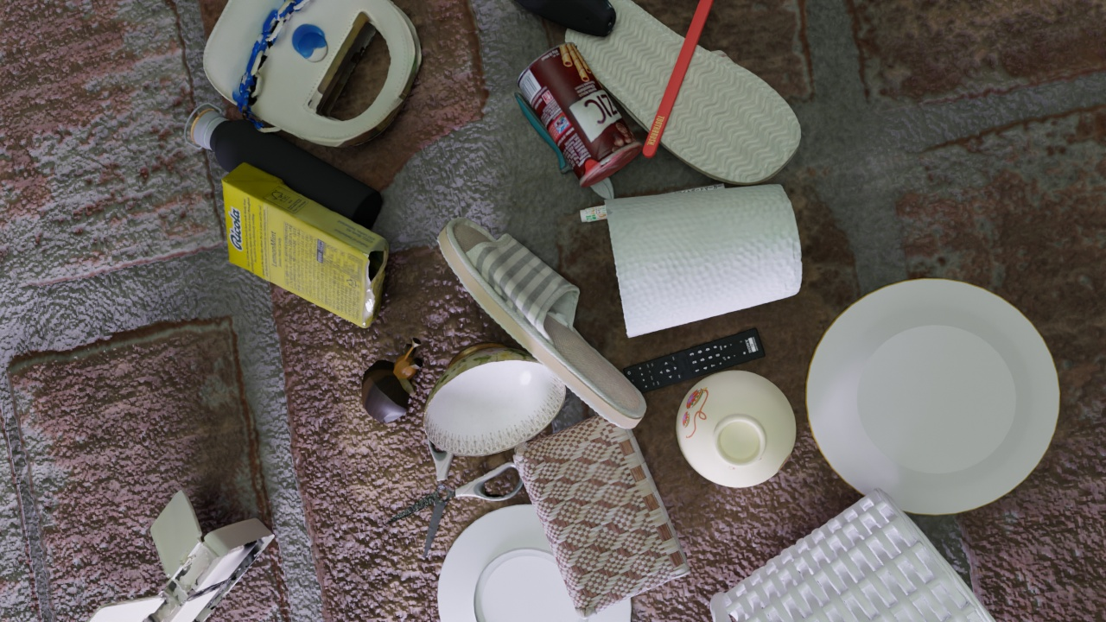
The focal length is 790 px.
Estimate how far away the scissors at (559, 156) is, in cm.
81.6
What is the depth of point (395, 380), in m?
0.80
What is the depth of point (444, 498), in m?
0.84
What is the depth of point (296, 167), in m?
0.82
